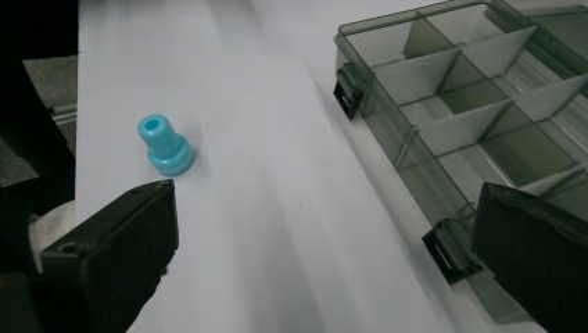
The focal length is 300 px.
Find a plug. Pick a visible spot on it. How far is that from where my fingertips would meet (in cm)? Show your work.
Where the fingertips would meet: pixel (317, 184), depth ≈ 11.2 cm
Plug: pixel (164, 146), depth ≈ 17.7 cm
Ahead = object depth − fingertip depth = 17.7 − 11.2 = 6.5 cm
Right of the fingertips ≈ -8.5 cm
Down from the fingertips ≈ -1.8 cm
Straight-line distance = √(ahead² + right² + down²) = √(6.5² + (-8.5)² + (-1.8)²) = 10.9 cm
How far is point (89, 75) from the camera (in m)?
0.249
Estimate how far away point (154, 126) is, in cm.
17.6
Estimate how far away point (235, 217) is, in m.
0.180
